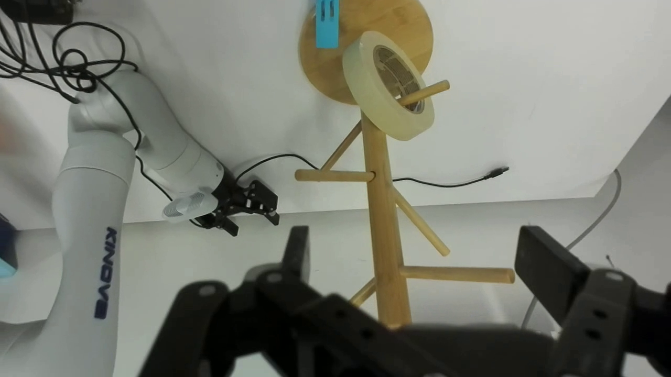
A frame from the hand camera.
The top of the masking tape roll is 17.4 centimeters above the table.
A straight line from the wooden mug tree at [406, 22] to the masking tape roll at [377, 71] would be 12.8 centimeters long.
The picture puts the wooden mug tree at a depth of 43.8 centimeters.
